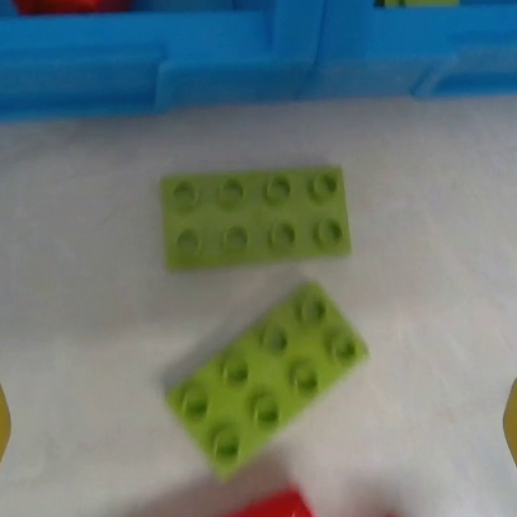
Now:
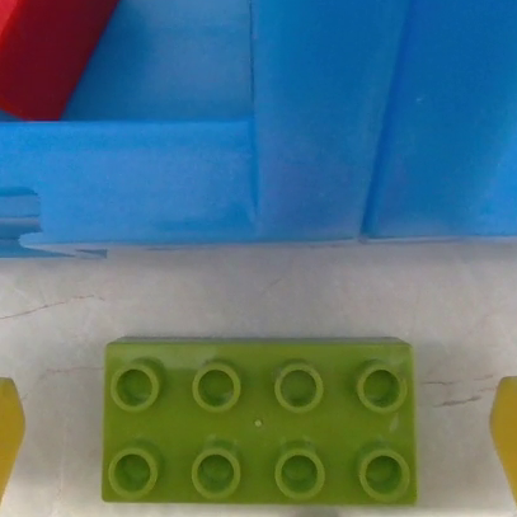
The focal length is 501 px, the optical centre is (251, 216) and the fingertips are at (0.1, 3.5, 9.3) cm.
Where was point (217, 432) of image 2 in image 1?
[235, 218]
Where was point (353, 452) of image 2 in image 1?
[314, 222]
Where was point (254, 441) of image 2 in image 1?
[256, 221]
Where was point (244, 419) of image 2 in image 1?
[249, 210]
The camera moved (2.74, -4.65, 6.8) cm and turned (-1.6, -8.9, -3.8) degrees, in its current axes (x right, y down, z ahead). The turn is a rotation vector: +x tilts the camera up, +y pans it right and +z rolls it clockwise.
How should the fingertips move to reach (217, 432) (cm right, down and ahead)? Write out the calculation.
In image 1: (235, 218)
Lens distortion: small
With the camera's turn undone = (235, 218) rotated by (1.6, 8.9, 3.8) degrees = (313, 205)
Disparity in y = 205 - 432 = -227 px
Pixels from centre = 205 - 216 = -11 px
Depth = (focal length · move down - pixels from centre · move ahead) / disparity = (501 · (-4.65) - (-11) · 6.8) / (-227) = (-2329.65 - (-74.8)) / (-227) = -2254.85 / (-227) = 9.9 cm
Right of the camera = (x - centre x) · depth / focal length = (217 - 251) · 9.9 / 501 = -0.7 cm
Down from the camera = (y - centre y) · depth / focal length = (432 - 216) · 9.9 / 501 = 4.3 cm
Offset = (right, down, depth) - fingertips = (-0.7, 4.3, 9.9) - (0.1, 3.5, 9.3) = (-0.8, 0.8, 0.6) cm
Is that point where the fingertips would close? maybe
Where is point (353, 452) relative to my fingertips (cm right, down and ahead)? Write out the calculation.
In image 1: (314, 222)
Lens distortion: small
With the camera's turn undone = (314, 222) rotated by (1.6, 8.9, 3.8) degrees = (395, 215)
Disparity in y = 215 - 452 = -237 px
Pixels from centre = 215 - 216 = -1 px
Depth = (focal length · move down - pixels from centre · move ahead) / disparity = (501 · (-4.65) - (-1) · 6.8) / (-237) = (-2329.65 - (-6.8)) / (-237) = -2322.85 / (-237) = 9.8 cm
Right of the camera = (x - centre x) · depth / focal length = (353 - 251) · 9.8 / 501 = 2.0 cm
Down from the camera = (y - centre y) · depth / focal length = (452 - 216) · 9.8 / 501 = 4.6 cm
Offset = (right, down, depth) - fingertips = (2.0, 4.6, 9.8) - (0.1, 3.5, 9.3) = (1.9, 1.1, 0.5) cm
Is that point where the fingertips would close? maybe
